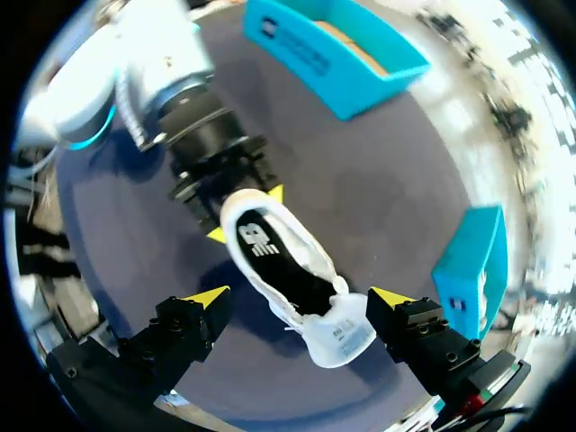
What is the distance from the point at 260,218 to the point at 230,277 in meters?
0.107

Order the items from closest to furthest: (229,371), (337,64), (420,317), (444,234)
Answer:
(420,317)
(337,64)
(229,371)
(444,234)

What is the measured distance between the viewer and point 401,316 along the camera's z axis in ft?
0.233

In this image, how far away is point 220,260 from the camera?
26.7 cm

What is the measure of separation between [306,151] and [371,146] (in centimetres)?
14.3

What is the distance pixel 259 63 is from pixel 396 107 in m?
0.349

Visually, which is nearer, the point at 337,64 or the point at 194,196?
the point at 194,196

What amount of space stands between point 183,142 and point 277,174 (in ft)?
0.595

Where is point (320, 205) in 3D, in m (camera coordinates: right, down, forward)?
(0.033, -0.026, 0.312)

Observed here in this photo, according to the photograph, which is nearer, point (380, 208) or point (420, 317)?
point (420, 317)

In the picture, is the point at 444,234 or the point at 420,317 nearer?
the point at 420,317

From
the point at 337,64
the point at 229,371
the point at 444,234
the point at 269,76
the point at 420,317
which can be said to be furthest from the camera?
the point at 444,234

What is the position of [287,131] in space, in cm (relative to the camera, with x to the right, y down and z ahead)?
(-2.3, -15.5, 30.3)

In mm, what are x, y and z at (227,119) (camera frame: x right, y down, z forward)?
(-61, -85, 133)

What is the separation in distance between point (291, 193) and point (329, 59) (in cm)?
24.4

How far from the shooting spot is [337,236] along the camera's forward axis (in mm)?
317

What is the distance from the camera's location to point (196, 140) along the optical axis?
125 mm

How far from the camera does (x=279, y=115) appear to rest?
11.84 inches

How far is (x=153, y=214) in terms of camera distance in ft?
0.788

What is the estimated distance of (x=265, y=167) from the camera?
0.230 m

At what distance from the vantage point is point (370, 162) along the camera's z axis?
1.124 feet

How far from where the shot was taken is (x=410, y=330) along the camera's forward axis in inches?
2.46

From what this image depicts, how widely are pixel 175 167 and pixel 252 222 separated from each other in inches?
6.62
